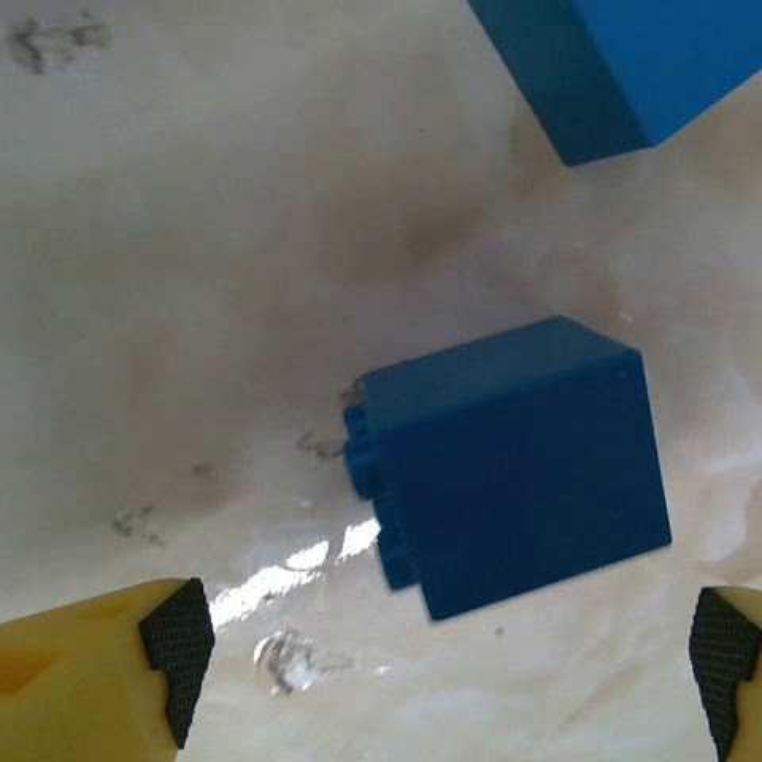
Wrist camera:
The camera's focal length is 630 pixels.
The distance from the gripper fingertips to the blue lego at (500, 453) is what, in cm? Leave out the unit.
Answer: 2.8
